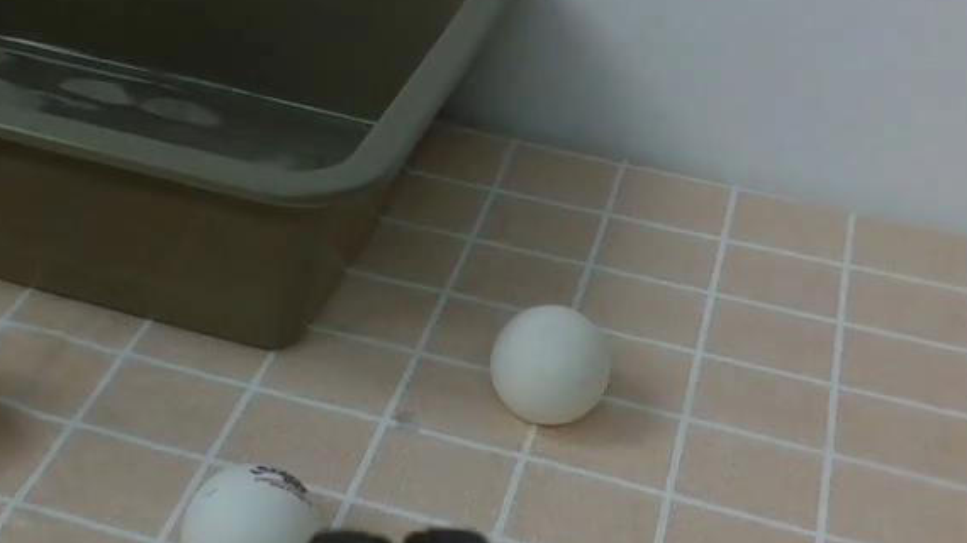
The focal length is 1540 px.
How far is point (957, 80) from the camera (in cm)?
61.0
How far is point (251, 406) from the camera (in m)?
0.522
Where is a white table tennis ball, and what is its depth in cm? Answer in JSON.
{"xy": [552, 343], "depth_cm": 50.5}
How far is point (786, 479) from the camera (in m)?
0.510
